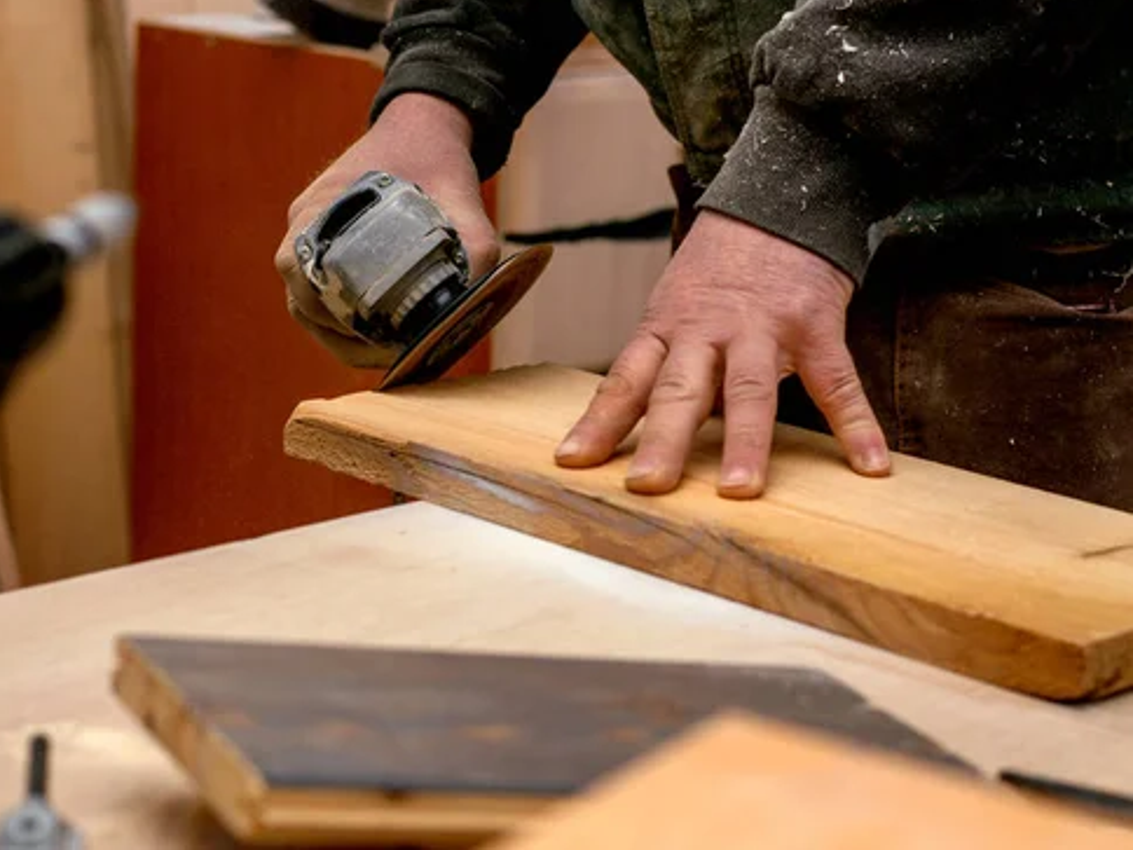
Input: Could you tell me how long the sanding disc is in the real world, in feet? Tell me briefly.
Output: Roughly 0.4 feet.
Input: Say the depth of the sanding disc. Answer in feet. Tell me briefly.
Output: Depth: 5.0 feet.
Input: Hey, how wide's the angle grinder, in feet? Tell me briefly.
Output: Close to 0.4 feet.
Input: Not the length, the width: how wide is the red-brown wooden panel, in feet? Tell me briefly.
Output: I'd say 1.0 feet.
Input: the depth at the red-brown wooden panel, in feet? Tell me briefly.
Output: 7.7 feet from the camera.
